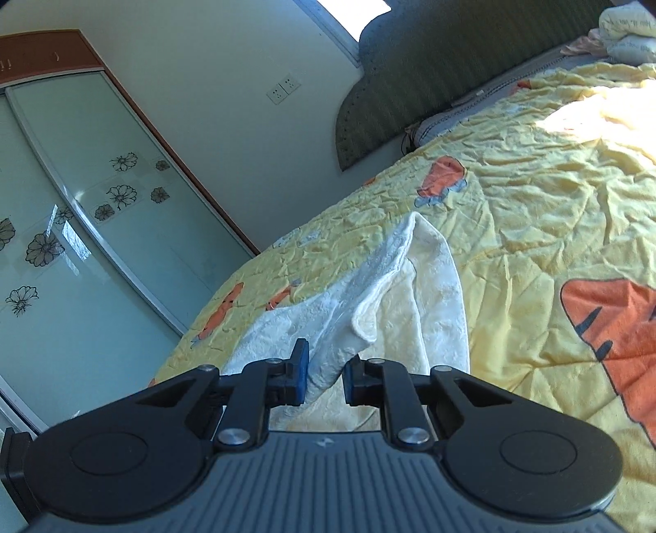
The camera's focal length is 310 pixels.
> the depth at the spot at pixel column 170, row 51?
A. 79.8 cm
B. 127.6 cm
B
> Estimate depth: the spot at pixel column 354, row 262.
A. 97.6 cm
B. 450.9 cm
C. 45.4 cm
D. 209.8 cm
C
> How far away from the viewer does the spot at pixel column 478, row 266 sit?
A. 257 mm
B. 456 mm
A
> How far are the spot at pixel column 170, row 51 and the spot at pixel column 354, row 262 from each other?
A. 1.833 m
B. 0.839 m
A
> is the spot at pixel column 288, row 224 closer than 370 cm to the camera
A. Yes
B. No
A
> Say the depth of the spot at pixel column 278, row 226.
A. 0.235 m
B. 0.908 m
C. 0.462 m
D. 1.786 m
D
